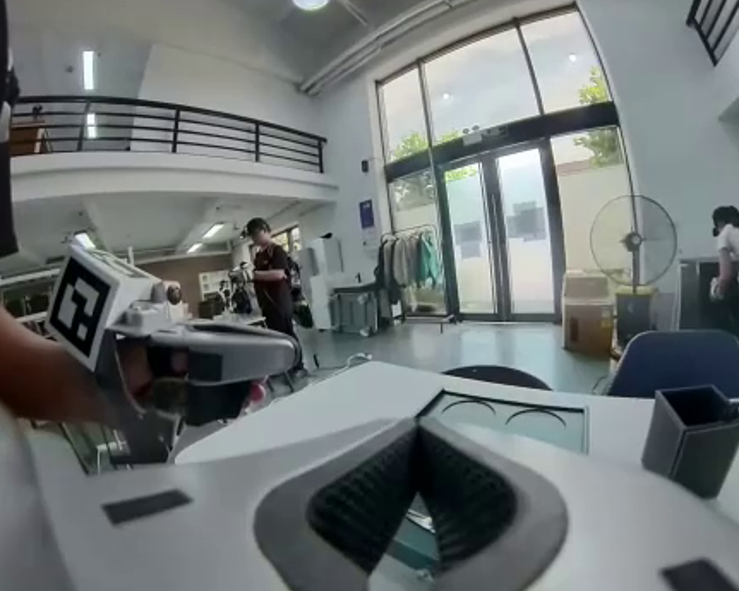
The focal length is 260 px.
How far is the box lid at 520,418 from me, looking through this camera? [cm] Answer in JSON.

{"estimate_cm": 31.4}

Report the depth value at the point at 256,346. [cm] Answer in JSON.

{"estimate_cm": 19.2}

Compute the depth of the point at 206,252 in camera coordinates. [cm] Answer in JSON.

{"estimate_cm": 645.0}

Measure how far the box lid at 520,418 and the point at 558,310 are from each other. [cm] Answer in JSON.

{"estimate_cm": 344.3}

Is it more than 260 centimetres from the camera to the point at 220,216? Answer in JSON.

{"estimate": true}

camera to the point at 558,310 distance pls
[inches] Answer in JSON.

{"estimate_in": 113.5}

